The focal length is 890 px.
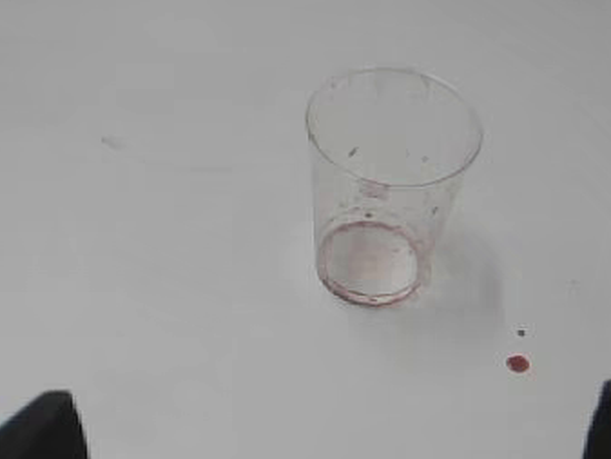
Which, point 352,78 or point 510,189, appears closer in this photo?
point 352,78

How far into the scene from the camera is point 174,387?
373 mm

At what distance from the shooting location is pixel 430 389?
0.380m

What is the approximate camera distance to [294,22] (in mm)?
539

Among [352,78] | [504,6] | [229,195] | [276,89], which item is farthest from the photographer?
[504,6]

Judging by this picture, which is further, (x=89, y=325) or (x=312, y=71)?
(x=312, y=71)

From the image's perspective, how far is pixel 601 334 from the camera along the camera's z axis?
1.329 feet

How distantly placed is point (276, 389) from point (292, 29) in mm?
244

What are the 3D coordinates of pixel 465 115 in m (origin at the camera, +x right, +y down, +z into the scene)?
(0.066, -0.047, 0.366)

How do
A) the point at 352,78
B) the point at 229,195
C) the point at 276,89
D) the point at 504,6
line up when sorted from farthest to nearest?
the point at 504,6 → the point at 276,89 → the point at 229,195 → the point at 352,78

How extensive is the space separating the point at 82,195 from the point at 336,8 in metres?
0.207

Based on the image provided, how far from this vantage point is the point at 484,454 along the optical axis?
0.361 meters

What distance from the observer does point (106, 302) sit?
399 millimetres

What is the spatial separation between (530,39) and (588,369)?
0.236 metres

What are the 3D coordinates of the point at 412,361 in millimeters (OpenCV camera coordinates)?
(47, 59, 389)

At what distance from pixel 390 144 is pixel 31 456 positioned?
32.2cm

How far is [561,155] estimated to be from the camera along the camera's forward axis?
1.581 ft

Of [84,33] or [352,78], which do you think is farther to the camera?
[84,33]

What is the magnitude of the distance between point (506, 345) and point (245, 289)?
0.400ft

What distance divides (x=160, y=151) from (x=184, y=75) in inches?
2.37

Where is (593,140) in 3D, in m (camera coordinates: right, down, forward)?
(0.160, -0.049, 0.491)

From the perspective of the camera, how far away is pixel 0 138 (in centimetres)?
46.0

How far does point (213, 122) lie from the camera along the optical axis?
480 mm
